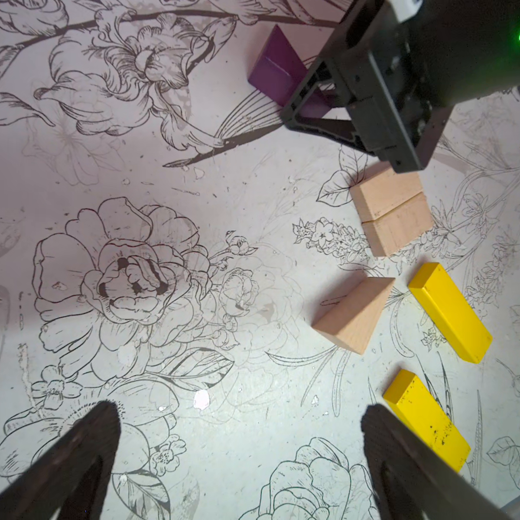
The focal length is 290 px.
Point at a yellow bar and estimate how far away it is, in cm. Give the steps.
Location: (431, 286)
Edges: (419, 269), (483, 356)
Size in pixels = √((483 − 419)² + (356 − 269)²) = 108 px
Actual size ≈ 9.6 cm
Distance = focal length × actual size ÷ size in pixels = 290 × 9.6 ÷ 108 = 25.8 cm
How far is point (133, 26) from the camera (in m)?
0.193
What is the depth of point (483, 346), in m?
0.262
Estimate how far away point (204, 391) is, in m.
0.197
